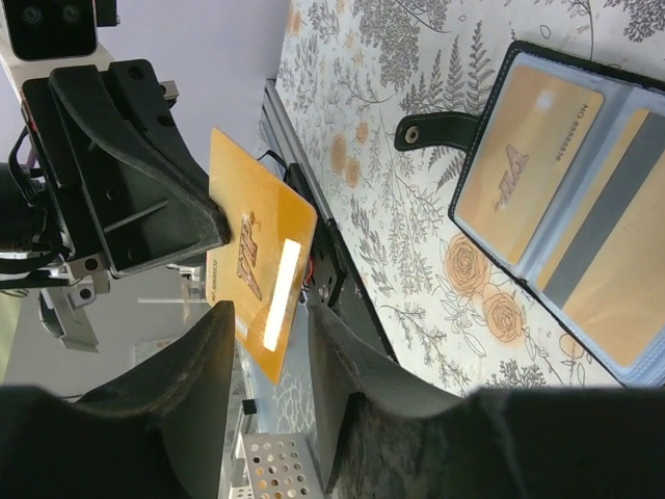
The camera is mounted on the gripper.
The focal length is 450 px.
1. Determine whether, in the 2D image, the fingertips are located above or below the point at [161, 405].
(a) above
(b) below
a
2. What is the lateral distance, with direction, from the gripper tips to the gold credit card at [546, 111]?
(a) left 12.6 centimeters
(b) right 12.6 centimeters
b
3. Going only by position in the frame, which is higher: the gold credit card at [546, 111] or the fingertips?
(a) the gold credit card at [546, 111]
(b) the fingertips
a
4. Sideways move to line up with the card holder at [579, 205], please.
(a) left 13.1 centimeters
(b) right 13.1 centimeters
b
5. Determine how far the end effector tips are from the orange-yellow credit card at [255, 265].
1.6 centimeters
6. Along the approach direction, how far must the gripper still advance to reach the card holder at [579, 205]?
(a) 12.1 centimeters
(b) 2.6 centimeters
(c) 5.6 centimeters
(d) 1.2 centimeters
c
